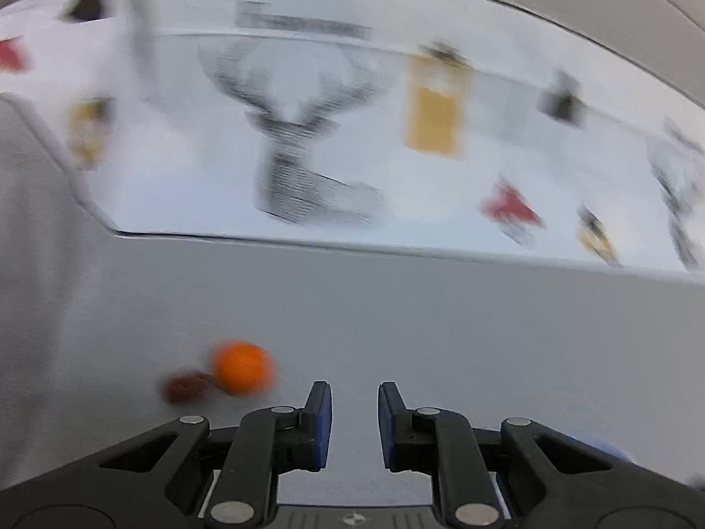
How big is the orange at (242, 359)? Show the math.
Physical size ≈ 3.6 cm
Edges: (240, 340), (246, 394)
Size in pixels = √((246 − 240)² + (394 − 340)²) = 54 px
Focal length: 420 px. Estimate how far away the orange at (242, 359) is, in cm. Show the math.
Distance from the camera = focal length × physical size / size in pixels = 420 × 3.6 / 54 = 28.0 cm
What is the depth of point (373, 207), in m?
0.410
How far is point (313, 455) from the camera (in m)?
0.100
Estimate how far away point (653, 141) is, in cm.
47.2
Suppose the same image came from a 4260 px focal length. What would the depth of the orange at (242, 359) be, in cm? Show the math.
Distance from the camera = focal length × physical size / size in pixels = 4260 × 3.6 / 54 = 284.0 cm
